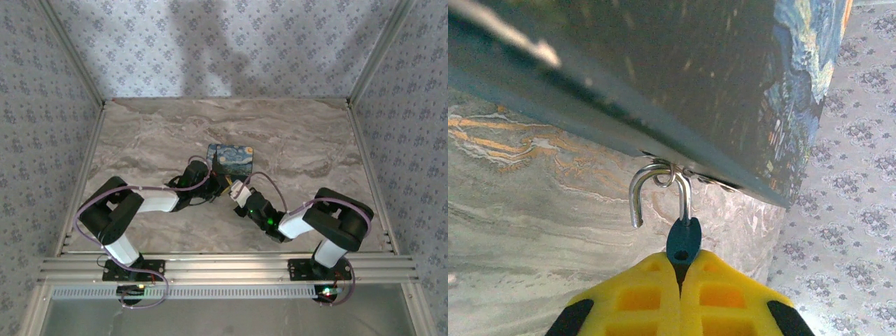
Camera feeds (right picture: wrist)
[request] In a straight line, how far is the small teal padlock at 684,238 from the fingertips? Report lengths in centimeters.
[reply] It measures 1.2 cm.
